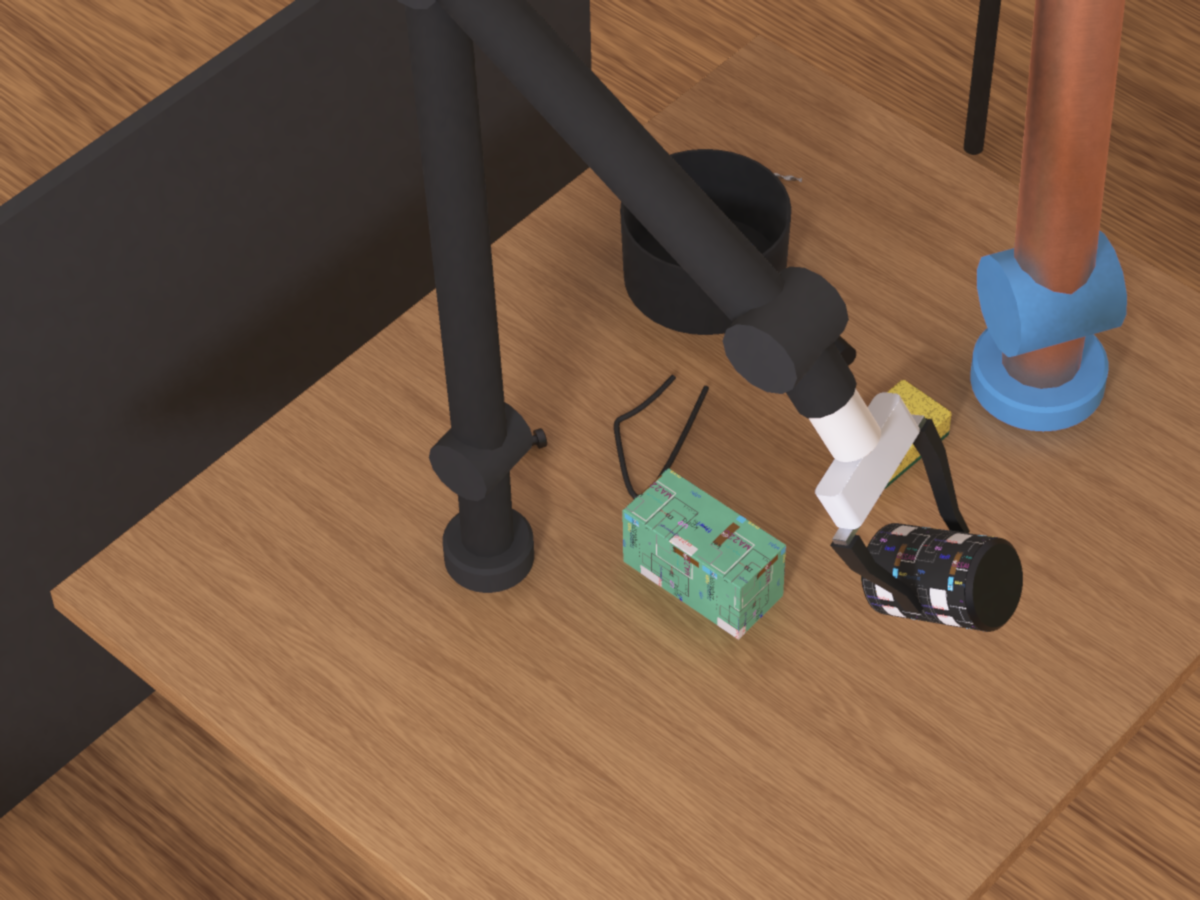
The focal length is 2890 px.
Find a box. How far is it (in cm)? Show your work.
Location: (703, 553)
Opposite edges: (630, 504), (776, 601)
Size in the image = sqrt((776 - 630)**2 + (601 - 504)**2) = 175 px
Actual size ~ 16.2 cm
Distance from the camera = focal length * actual size / size in the image = 2890 * 16.2 / 175 = 267.5 cm
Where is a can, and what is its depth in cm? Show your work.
Location: (947, 576)
Opposite edges: (880, 565), (1021, 589)
Size in the image = sqrt((1021 - 880)**2 + (589 - 565)**2) = 143 px
Actual size ~ 11.1 cm
Distance from the camera = focal length * actual size / size in the image = 2890 * 11.1 / 143 = 224.3 cm
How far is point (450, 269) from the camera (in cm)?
237.0
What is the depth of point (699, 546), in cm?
261.1
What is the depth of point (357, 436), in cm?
280.3
